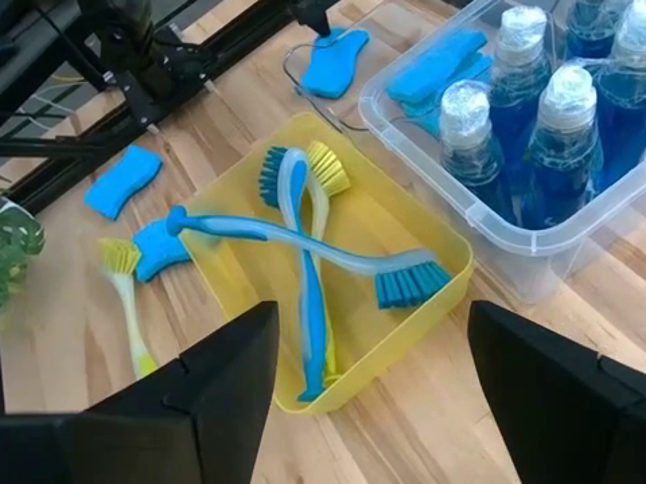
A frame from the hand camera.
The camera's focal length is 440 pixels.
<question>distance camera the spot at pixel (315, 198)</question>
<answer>45.1cm</answer>
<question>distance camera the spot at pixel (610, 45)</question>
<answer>30.8cm</answer>
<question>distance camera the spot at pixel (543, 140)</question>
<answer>26.8cm</answer>
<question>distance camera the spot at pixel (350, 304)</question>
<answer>41.0cm</answer>
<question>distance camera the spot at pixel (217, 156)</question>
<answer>58.5cm</answer>
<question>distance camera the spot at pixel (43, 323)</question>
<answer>55.6cm</answer>
